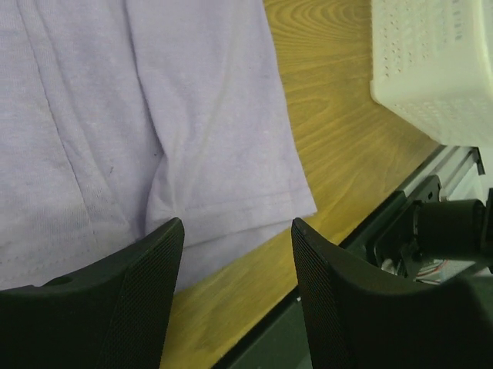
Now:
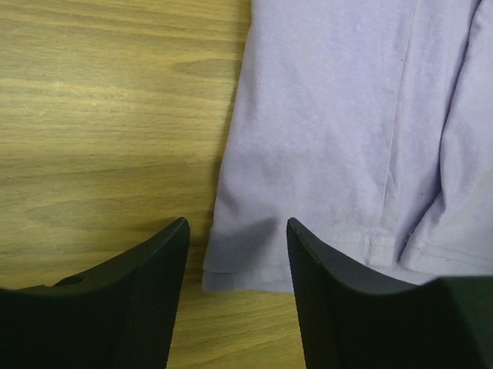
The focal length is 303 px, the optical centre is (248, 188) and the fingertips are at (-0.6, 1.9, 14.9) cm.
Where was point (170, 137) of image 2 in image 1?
out of view
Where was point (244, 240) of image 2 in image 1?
out of view
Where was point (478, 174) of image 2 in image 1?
[205, 105]
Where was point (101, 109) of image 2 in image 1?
out of view
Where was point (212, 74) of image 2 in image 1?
out of view
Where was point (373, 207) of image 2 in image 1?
[63, 199]
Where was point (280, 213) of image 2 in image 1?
out of view
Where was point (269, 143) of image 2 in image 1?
out of view
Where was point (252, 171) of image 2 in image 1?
out of view
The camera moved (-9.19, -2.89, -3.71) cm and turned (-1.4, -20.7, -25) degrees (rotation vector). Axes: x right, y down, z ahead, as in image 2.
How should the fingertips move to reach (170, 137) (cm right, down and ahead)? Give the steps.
Match in image 1: out of view, so can't triangulate
Depth by eye ≈ 14.4 cm
Right of the camera = (x - centre x) * depth / focal length = (170 - 248) * 14.4 / 303 = -3.7 cm
Down from the camera = (y - centre y) * depth / focal length = (137 - 188) * 14.4 / 303 = -2.4 cm
Offset = (right, down, depth) - fingertips = (-3.7, -2.4, 14.4) - (-0.6, 1.9, 14.9) = (-3.1, -4.3, -0.5) cm
Would the fingertips close on that exact spot? no
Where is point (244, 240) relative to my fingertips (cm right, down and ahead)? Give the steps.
Match in image 1: out of view, so can't triangulate
Depth by eye ≈ 15.7 cm
Right of the camera = (x - centre x) * depth / focal length = (244 - 248) * 15.7 / 303 = -0.2 cm
Down from the camera = (y - centre y) * depth / focal length = (240 - 188) * 15.7 / 303 = 2.7 cm
Offset = (right, down, depth) - fingertips = (-0.2, 2.7, 15.7) - (-0.6, 1.9, 14.9) = (0.4, 0.8, 0.8) cm
Would the fingertips close on that exact spot? maybe
